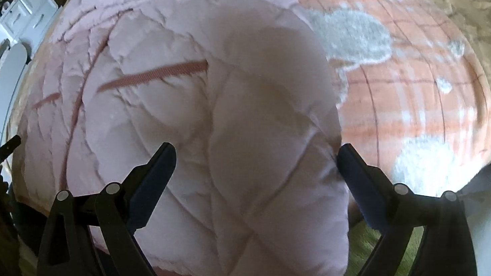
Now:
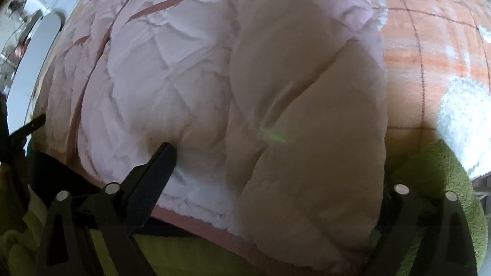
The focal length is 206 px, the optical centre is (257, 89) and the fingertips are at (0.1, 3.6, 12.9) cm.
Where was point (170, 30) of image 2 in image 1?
[145, 114]
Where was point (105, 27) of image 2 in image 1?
[75, 88]
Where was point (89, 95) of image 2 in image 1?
[72, 164]
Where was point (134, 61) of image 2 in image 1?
[115, 143]
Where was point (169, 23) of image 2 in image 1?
[143, 104]
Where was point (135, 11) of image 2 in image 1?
[105, 77]
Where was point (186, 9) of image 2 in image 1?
[158, 92]
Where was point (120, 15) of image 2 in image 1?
[90, 77]
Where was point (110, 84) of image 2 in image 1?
[94, 161]
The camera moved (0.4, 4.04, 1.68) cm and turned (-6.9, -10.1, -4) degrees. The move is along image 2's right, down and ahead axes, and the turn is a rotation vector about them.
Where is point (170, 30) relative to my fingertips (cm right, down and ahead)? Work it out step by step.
Match in image 1: (145, 114)
Lens distortion: too large to triangulate
Depth ≈ 13.8 cm
Right of the camera ≈ -6.4 cm
Down from the camera ≈ -4.4 cm
From the fingertips = (right, down, depth) − fingertips = (-6.4, -4.4, 13.8) − (0.1, 3.6, 12.9) = (-6.5, -8.0, 0.9) cm
Between the fingers? no
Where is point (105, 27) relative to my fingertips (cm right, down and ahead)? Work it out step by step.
Match in image 1: (75, 88)
Lens distortion: too large to triangulate
Depth ≈ 21.2 cm
Right of the camera ≈ -20.7 cm
Down from the camera ≈ -8.4 cm
From the fingertips = (right, down, depth) − fingertips = (-20.7, -8.4, 21.2) − (0.1, 3.6, 12.9) = (-20.8, -12.0, 8.3) cm
Between the fingers? no
